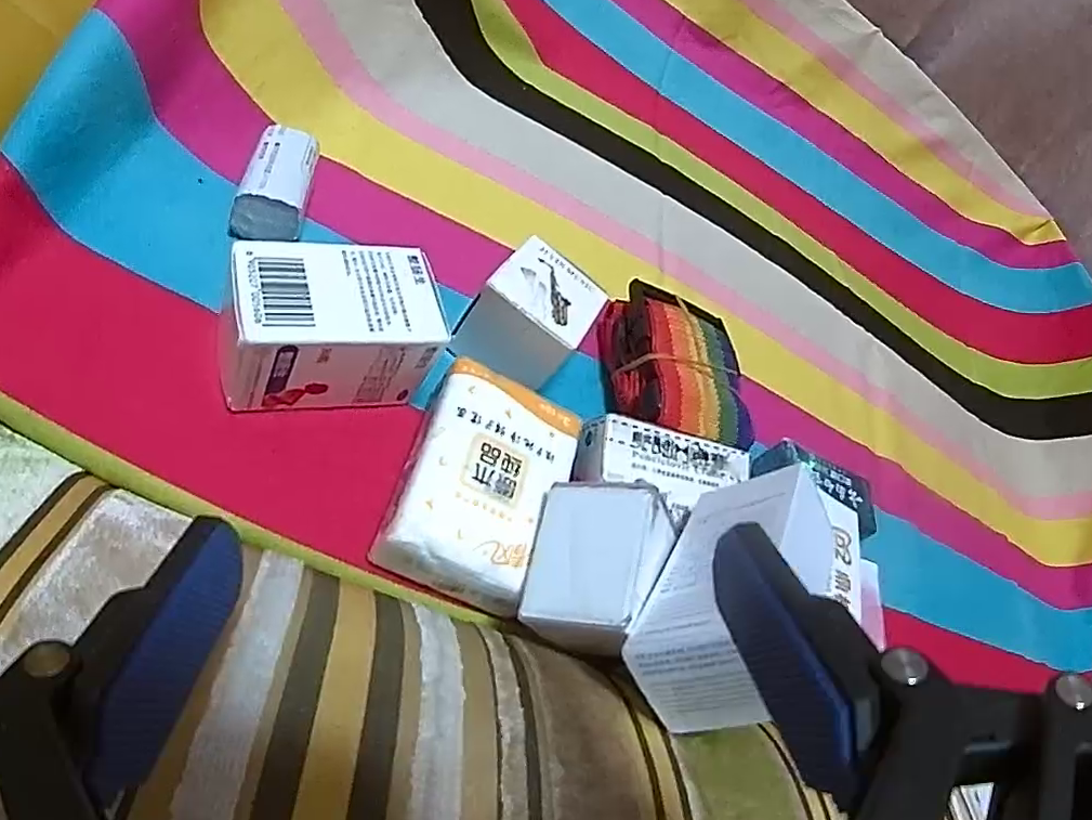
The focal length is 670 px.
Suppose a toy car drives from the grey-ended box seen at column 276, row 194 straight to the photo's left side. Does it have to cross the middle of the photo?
no
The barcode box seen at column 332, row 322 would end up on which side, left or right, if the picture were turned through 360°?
left
